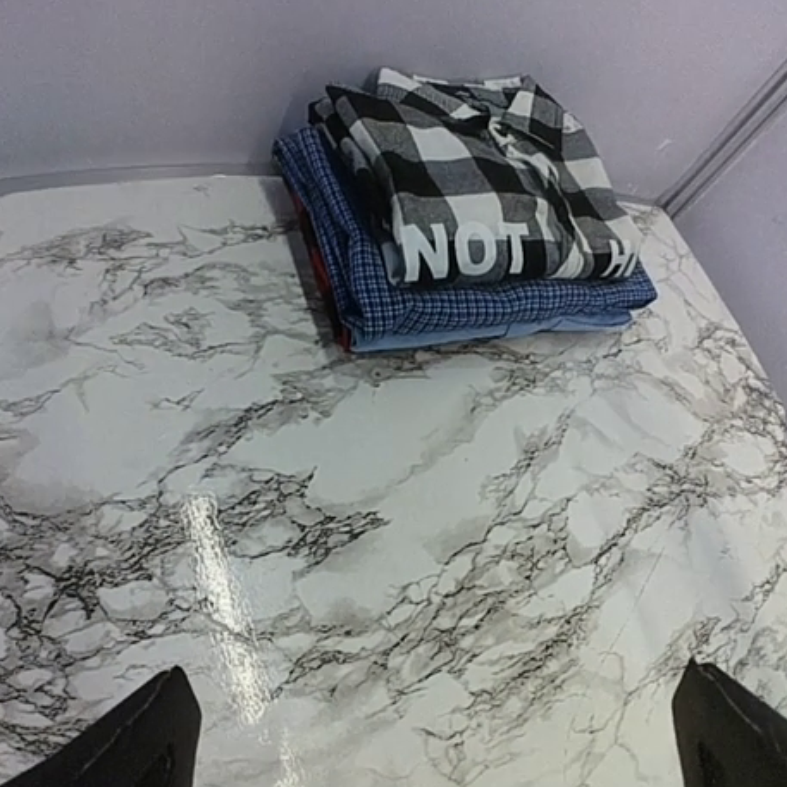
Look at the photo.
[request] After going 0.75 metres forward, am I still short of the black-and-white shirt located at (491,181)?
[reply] no
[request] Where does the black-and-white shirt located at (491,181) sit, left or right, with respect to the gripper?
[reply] Right.
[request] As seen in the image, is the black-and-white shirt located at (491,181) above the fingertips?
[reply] Yes.
